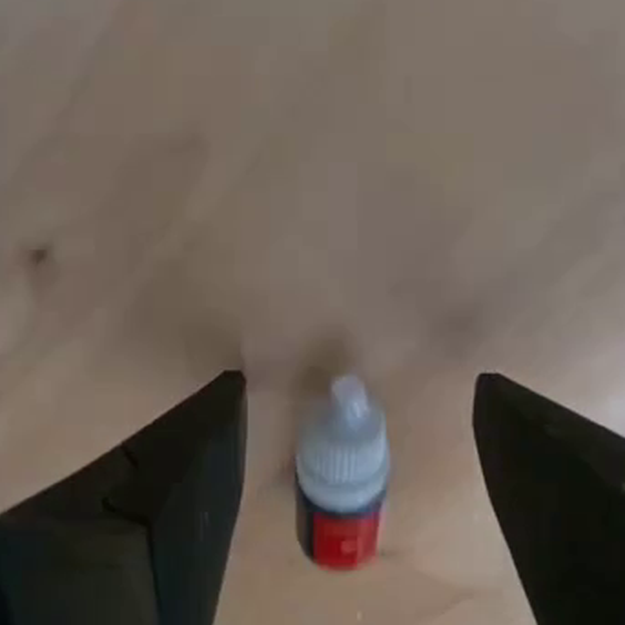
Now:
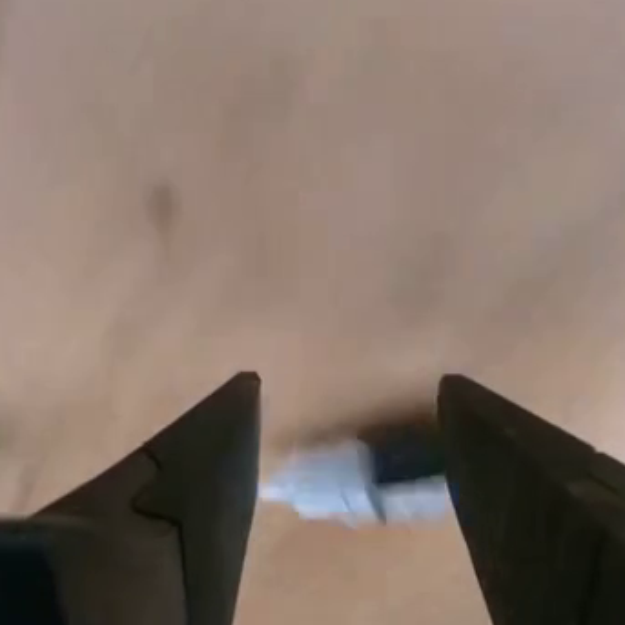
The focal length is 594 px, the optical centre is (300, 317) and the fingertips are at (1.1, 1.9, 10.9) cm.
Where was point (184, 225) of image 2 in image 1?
[62, 280]
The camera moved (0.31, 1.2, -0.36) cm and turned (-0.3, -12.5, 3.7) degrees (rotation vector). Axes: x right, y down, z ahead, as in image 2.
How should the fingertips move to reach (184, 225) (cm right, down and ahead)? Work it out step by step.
Match in image 1: (62, 280)
Lens distortion: small
Without the rotation = (62, 280) rotated by (0.3, 12.5, -3.7) degrees = (200, 290)
Shift in y = 290 − 225 = 65 px
Pixels from centre = 290 − 317 = -27 px
Depth = (focal length × move down − pixels from centre × move ahead) / shift = (594 × 1.2 − (-27) × (-0.36)) / 65 = (712.8 − 9.72) / 65 = 703.08 / 65 = 10.8 cm
Right of the camera = (x − centre x) × depth / focal length = (184 − 300) × 10.8 / 594 = -2.1 cm
Down from the camera = (y − centre y) × depth / focal length = (225 − 317) × 10.8 / 594 = -1.7 cm
Offset = (right, down, depth) − fingertips = (-2.1, -1.7, 10.8) − (1.1, 1.9, 10.9) = (-3.2, -3.6, -0.1) cm
If I closed now, would that point be between the fingertips? no
